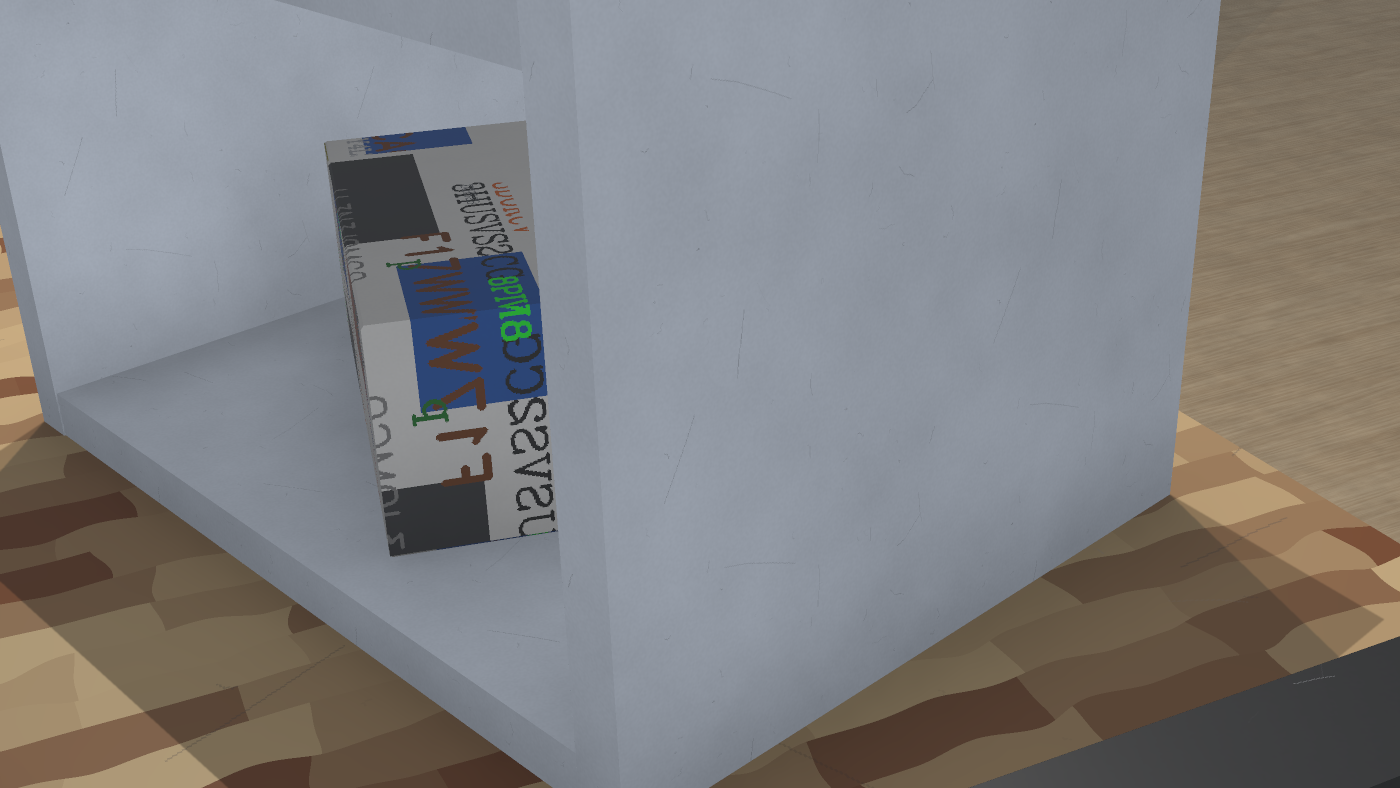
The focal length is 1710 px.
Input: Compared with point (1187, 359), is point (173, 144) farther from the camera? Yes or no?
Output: No
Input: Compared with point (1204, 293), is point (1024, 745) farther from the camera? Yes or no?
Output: No
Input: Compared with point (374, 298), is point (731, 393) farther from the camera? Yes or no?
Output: No
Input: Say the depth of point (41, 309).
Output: 517 mm
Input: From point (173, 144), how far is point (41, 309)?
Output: 64 mm
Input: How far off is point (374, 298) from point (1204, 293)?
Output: 2468 mm
